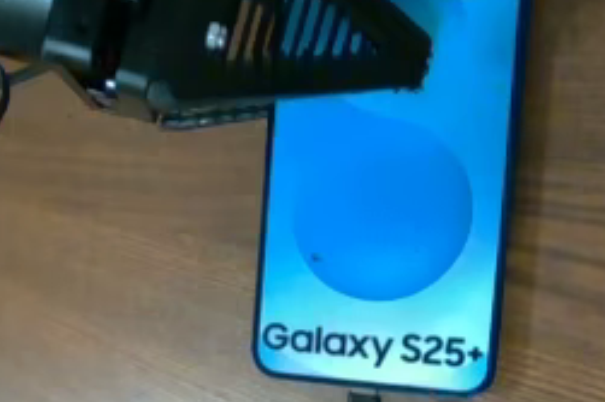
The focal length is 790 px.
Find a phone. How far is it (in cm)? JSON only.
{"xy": [386, 160], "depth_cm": 24.3}
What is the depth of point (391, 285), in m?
0.244
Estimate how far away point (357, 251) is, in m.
0.247
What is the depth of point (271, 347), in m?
0.255
